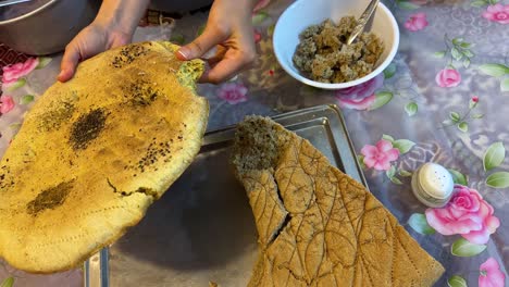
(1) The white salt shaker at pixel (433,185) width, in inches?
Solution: approx. 1.8 in
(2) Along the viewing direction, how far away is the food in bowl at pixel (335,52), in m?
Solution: approx. 0.816 m
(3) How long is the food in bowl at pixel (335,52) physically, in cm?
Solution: approx. 11.2 cm
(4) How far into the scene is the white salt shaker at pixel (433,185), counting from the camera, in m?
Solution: approx. 0.730 m
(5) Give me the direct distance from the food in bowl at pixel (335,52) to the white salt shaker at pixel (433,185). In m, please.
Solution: approx. 0.206 m
